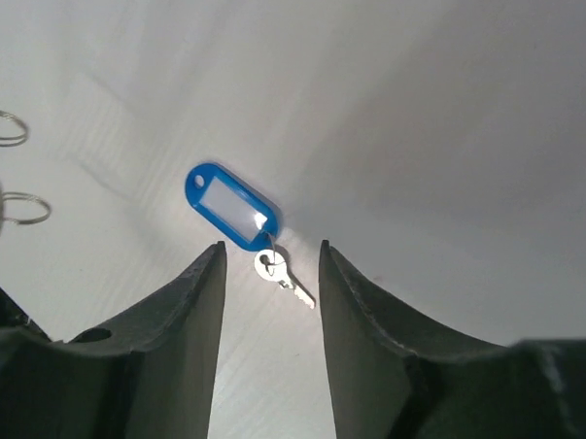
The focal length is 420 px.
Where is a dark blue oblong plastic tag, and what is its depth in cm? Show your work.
Pixel: (222, 198)
Edge pixels: (190, 171), (269, 237)
Span in the image = sqrt((269 - 190)**2 + (237 - 171)**2) = 103 px
Actual span ~ 4.7 cm
Depth = focal length * actual span / span in the image = 420 * 4.7 / 103 = 19.2 cm
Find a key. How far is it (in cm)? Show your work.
Pixel: (270, 264)
Edge pixels: (258, 253), (313, 308)
Span in the image = sqrt((313 - 258)**2 + (308 - 253)**2) = 78 px
Actual span ~ 3.3 cm
Depth = focal length * actual span / span in the image = 420 * 3.3 / 78 = 17.8 cm
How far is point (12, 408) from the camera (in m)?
0.033
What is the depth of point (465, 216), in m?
0.154
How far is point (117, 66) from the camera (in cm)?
19.5
